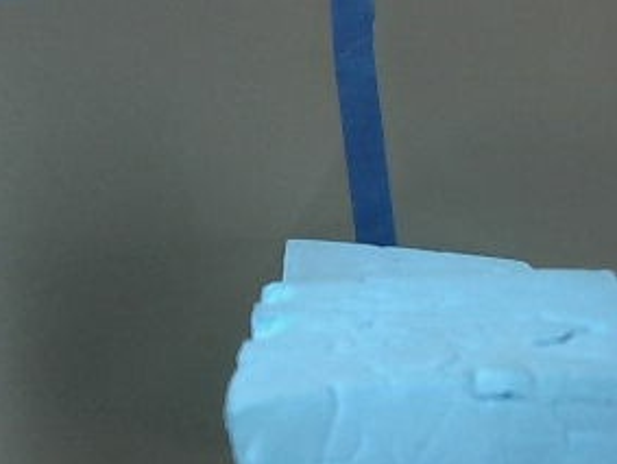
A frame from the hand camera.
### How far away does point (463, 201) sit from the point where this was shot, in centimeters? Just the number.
25.3

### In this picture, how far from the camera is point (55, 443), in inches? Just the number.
10.4

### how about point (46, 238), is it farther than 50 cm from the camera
No.

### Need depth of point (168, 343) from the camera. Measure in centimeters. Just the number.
25.9

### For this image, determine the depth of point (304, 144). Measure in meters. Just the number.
0.251

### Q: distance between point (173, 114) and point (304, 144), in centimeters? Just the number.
3.3

